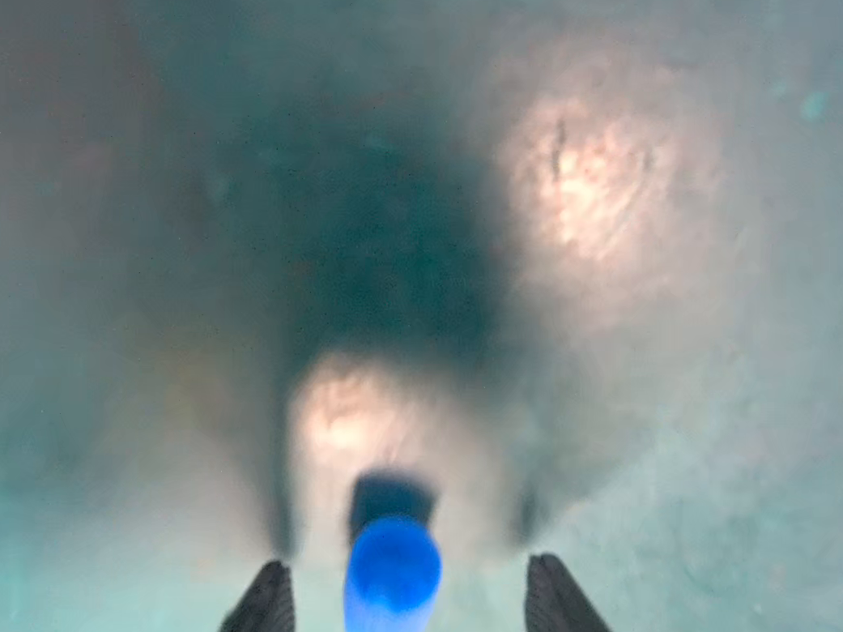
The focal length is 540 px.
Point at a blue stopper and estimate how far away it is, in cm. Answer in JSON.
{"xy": [394, 559], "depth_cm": 9.2}
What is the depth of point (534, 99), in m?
0.07
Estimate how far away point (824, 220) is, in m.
0.08
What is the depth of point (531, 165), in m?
0.07
